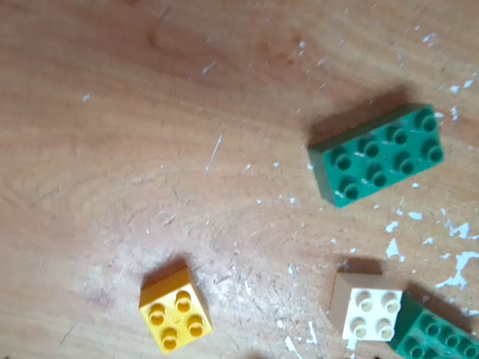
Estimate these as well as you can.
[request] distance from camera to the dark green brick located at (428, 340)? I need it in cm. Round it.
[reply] 21 cm
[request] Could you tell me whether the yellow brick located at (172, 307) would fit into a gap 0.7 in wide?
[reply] no
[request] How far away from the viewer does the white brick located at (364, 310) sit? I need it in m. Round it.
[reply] 0.20 m
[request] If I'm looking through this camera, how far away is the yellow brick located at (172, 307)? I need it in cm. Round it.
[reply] 19 cm
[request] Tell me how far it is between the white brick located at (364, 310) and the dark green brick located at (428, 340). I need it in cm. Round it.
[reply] 5 cm
